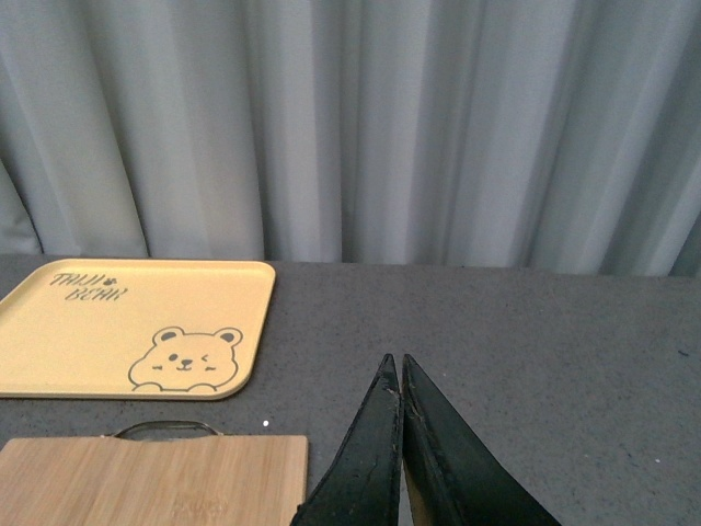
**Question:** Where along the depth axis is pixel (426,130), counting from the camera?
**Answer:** 52.7 cm

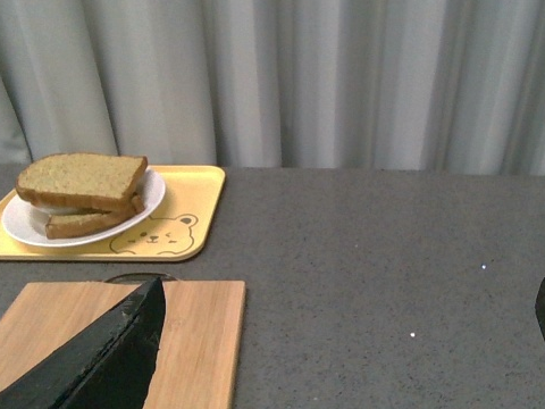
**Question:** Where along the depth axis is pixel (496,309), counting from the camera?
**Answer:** 46.4 cm

